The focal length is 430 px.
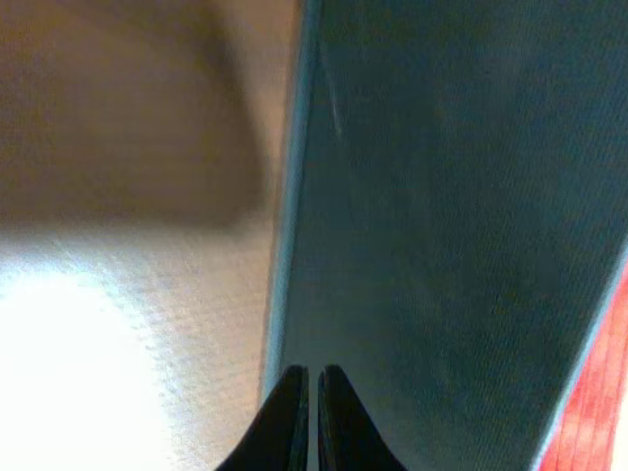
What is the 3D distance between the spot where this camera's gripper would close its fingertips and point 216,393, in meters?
0.050

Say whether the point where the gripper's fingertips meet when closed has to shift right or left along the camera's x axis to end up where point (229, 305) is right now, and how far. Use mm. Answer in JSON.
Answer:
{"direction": "left", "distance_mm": 23}

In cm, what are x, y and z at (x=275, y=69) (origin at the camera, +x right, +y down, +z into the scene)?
(-1.0, -4.1, 10.5)

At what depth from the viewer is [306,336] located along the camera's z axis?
121 mm

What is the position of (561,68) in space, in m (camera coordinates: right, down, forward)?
(0.038, -0.025, 0.064)

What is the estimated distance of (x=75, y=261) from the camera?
9.4 cm

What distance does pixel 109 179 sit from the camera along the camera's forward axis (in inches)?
3.63

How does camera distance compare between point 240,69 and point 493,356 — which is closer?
point 493,356

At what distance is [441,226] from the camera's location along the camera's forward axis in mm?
84

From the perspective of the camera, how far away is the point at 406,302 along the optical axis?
0.304ft

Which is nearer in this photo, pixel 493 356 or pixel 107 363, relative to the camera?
pixel 493 356

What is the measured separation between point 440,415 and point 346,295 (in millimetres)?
35

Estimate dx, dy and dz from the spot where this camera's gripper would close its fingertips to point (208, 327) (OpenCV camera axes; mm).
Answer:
(-29, -7, 27)

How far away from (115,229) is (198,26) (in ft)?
0.159

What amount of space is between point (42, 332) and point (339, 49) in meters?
0.095

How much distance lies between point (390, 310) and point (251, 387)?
2.67 inches

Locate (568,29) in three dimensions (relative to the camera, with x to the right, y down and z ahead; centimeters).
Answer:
(3.8, -3.1, 6.3)

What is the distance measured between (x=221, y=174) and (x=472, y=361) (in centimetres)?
7.1

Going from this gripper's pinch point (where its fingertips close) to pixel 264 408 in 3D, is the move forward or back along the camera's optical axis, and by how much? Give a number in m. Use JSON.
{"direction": "back", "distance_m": 0.024}

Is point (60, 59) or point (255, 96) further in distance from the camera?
point (255, 96)

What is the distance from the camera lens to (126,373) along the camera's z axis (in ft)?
0.368

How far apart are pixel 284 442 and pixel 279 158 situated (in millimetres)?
74

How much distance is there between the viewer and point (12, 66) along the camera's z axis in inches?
2.98

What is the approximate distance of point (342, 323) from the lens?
109 millimetres

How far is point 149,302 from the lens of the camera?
0.109m
